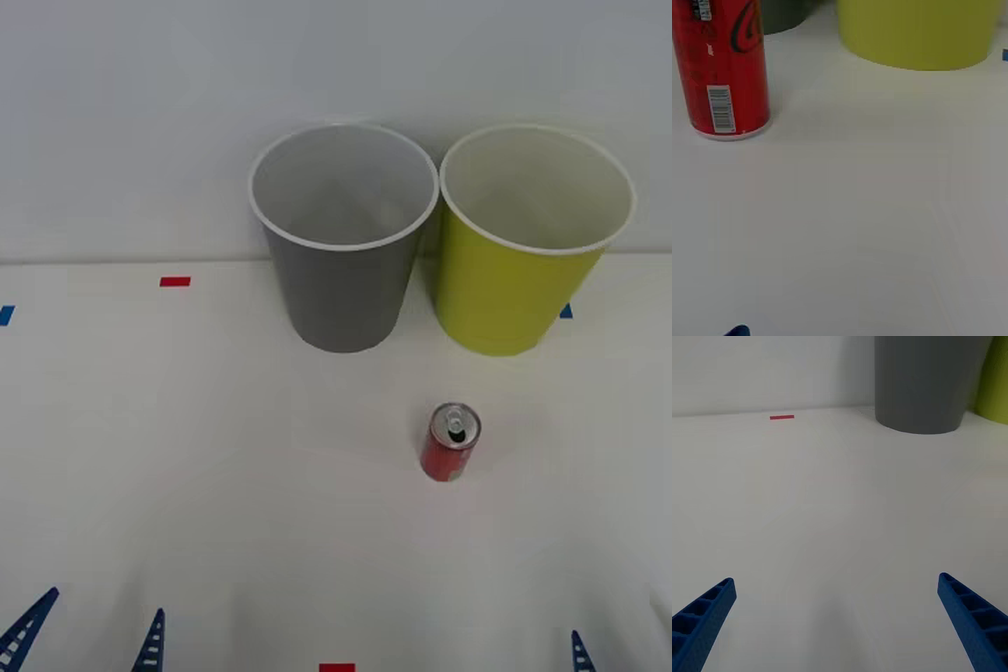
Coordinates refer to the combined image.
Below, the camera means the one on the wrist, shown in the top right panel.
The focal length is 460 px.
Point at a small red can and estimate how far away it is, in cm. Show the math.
Location: (714, 43)
Edges: (674, 47), (763, 36)
Span in the image = sqrt((763 - 674)^2 + (47 - 36)^2) = 90 px
True span: about 5.0 cm
Depth = focal length * true span / span in the image = 460 * 5.0 / 90 = 25.6 cm
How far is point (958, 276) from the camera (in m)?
0.225
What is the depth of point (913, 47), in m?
0.414
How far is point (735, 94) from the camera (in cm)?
27.6
